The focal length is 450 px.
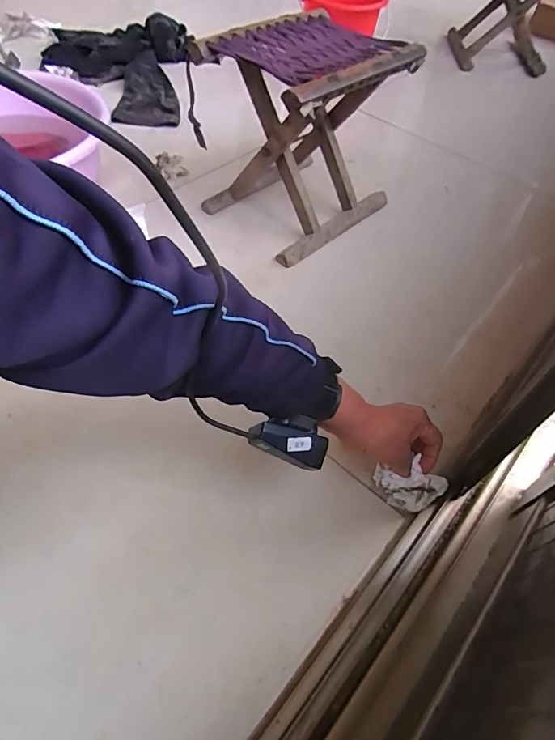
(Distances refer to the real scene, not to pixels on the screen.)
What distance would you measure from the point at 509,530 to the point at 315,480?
0.217 m

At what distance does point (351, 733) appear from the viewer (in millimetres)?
385

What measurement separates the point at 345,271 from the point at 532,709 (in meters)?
0.612

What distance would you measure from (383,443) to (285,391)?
13.2cm

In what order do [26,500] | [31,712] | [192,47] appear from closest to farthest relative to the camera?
1. [31,712]
2. [26,500]
3. [192,47]

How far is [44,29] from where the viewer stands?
120.7 cm

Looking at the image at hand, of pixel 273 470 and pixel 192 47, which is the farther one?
pixel 192 47

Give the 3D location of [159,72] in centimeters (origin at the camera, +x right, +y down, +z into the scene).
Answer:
(-29.5, -74.5, 112.6)

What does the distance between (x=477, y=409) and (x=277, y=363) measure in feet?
1.217

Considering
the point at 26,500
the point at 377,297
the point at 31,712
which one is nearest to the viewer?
the point at 31,712

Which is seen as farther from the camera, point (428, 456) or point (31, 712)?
point (428, 456)

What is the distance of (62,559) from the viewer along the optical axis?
0.454m

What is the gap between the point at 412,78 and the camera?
4.169 ft

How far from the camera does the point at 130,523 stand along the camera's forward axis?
481 millimetres

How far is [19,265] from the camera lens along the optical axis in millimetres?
191

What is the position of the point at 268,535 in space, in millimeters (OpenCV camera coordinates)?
(-10, 179, 487)

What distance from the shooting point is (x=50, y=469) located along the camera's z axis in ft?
1.666

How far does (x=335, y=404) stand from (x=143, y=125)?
0.878 m

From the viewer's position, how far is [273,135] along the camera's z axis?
2.240 ft

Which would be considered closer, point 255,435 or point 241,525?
point 255,435

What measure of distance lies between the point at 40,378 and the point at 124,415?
31.6 centimetres

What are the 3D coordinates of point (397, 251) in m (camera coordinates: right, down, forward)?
(0.218, -0.215, 0.814)

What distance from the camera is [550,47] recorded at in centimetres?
150.9
